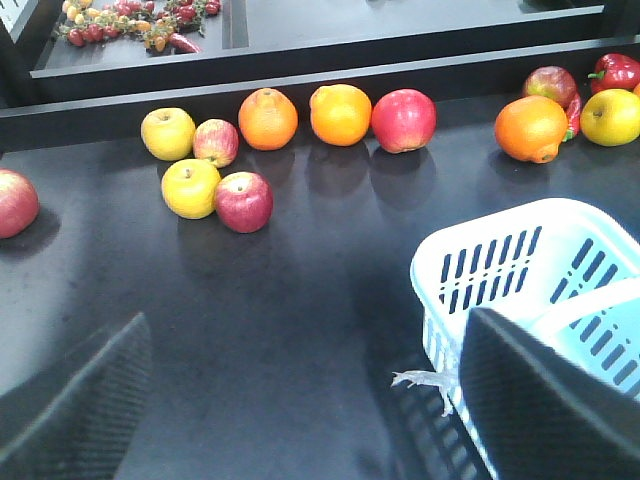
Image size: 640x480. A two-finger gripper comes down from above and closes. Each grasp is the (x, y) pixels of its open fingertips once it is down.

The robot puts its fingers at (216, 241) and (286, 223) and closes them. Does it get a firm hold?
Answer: No

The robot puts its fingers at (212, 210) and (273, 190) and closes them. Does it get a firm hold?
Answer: Yes

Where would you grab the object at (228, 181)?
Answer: [[211, 211], [278, 197]]

